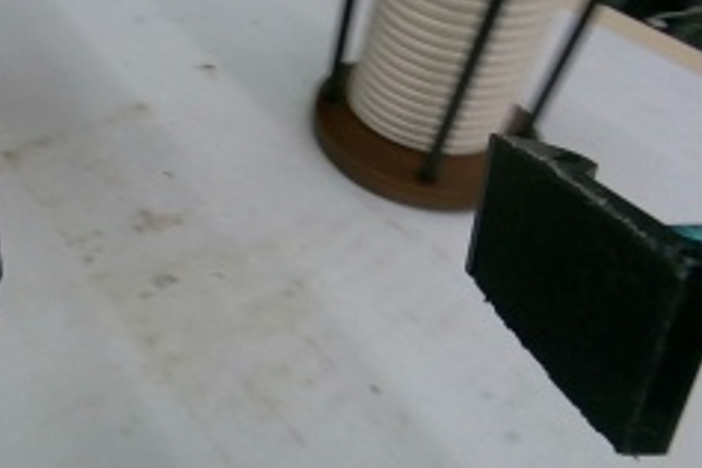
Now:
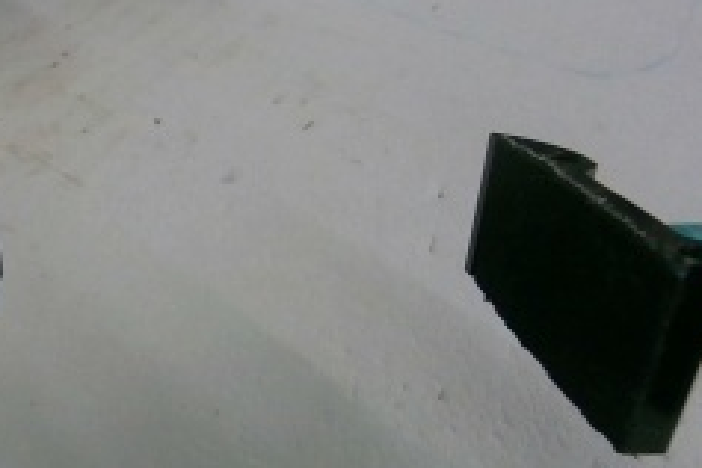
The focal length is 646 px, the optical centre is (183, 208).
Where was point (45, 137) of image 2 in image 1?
[275, 380]
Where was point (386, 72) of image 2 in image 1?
hidden
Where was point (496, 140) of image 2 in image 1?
on the gripper
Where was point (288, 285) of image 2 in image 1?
out of view
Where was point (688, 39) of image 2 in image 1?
out of view
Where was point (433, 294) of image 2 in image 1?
out of view
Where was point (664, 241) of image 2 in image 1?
on the gripper
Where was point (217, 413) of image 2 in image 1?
out of view
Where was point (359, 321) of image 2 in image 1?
out of view
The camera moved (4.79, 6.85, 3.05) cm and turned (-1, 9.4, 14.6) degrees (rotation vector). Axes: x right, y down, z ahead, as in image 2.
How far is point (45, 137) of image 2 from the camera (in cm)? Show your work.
In image 1: (275, 380)
Lens distortion: small
Without the rotation = (275, 380) rotated by (1, -9.4, -14.6) degrees = (207, 351)
Parallax in y = 351 − 137 = 214 px
Pixels from centre = 351 − 208 = 143 px
Depth = (focal length × move down − pixels from centre × move ahead) / parallax = (646 × 6.85 − 143 × 3.05) / 214 = (4425.1 − 436.15) / 214 = 3988.95 / 214 = 18.6 cm
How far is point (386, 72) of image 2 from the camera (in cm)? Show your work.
In image 1: hidden, so can't triangulate
Depth ≈ 20.4 cm
